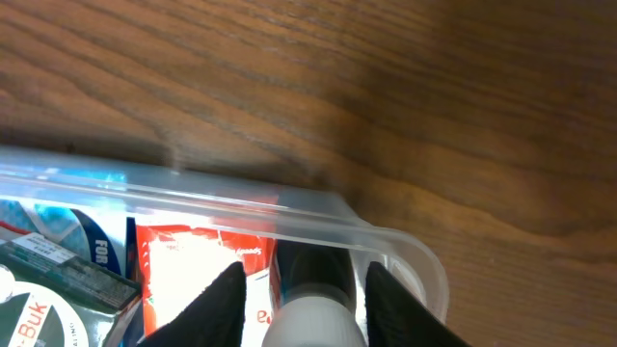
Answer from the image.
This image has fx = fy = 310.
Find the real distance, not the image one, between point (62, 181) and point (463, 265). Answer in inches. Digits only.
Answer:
9.1
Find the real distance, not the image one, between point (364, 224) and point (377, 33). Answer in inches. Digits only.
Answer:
4.3
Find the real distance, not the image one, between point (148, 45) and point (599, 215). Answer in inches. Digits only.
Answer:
11.3
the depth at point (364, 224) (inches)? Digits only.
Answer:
7.3
